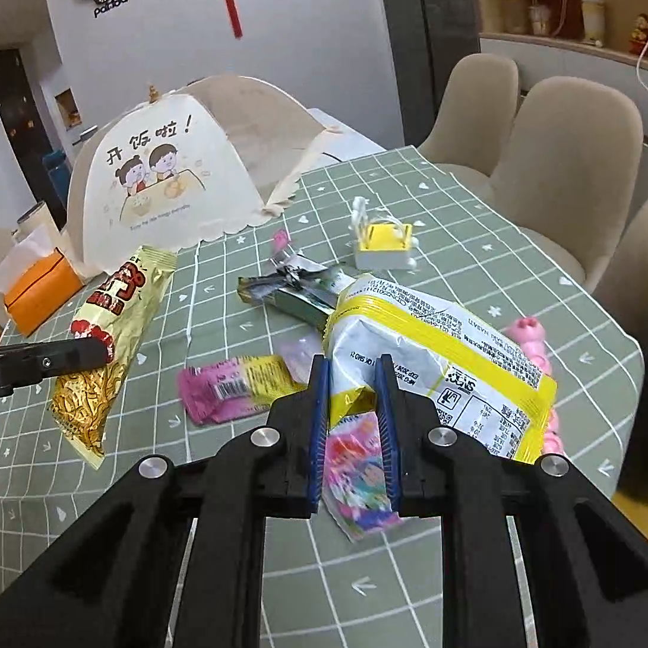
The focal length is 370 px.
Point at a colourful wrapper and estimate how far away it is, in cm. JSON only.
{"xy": [355, 470], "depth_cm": 24.1}
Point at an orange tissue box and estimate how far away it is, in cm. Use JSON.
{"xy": [34, 285], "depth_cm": 45.0}
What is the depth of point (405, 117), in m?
2.03
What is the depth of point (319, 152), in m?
0.77
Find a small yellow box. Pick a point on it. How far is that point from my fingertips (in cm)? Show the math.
Where the fingertips would meet: at (352, 377), depth: about 12.9 cm
Small yellow box: at (384, 245), depth: about 41.8 cm
Ahead = object depth - fingertip depth = 41.8 - 12.9 = 28.9 cm
Right of the fingertips: about 3.9 cm
Down from the fingertips: about -7.2 cm
Distance = sqrt(ahead^2 + right^2 + down^2) = sqrt(28.9^2 + 3.9^2 + (-7.2)^2) = 30.0 cm
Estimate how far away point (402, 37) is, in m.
1.64
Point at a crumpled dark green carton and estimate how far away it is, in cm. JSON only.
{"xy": [296, 292], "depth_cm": 37.4}
